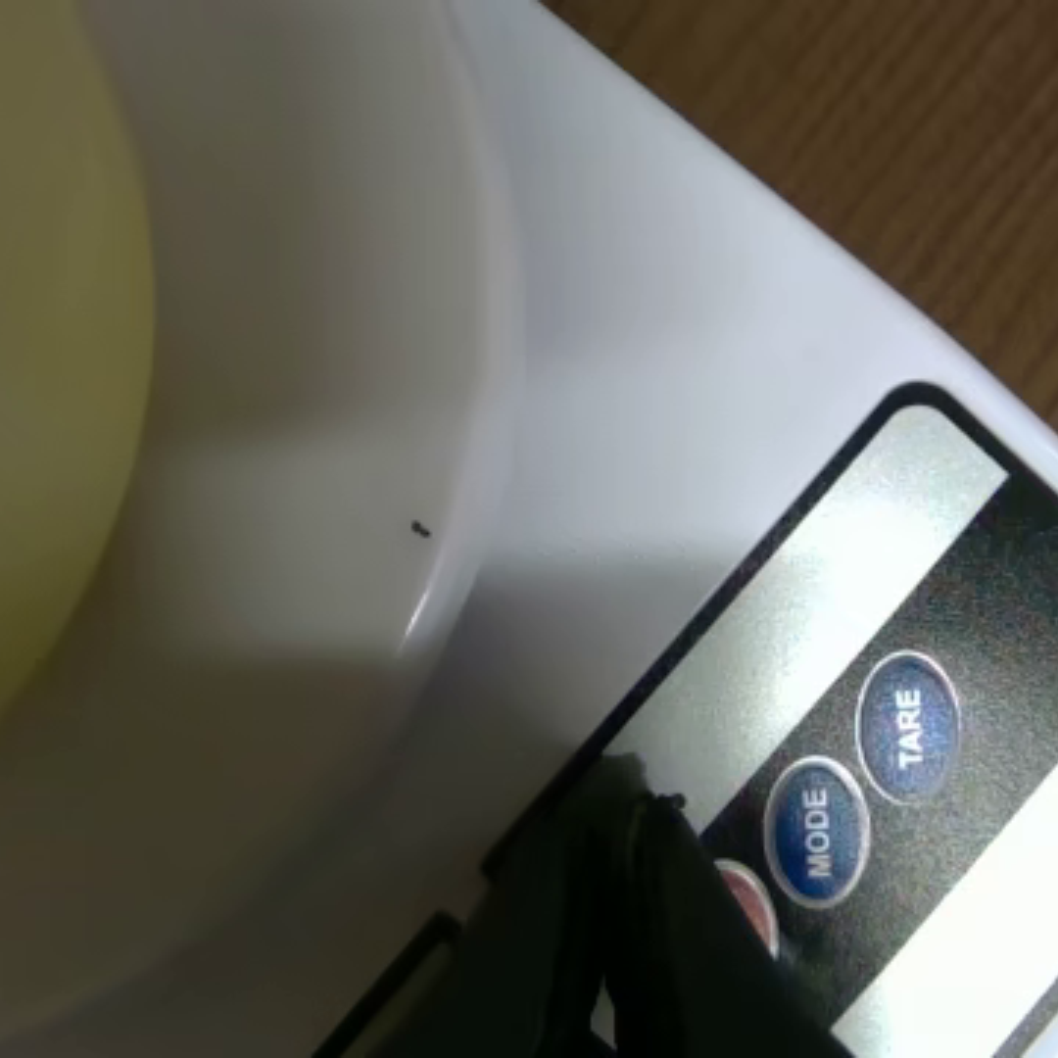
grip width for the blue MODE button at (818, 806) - 0.011 m
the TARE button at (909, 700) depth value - 0.098 m
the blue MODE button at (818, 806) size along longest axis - 0.015 m
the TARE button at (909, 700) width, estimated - 0.011 m
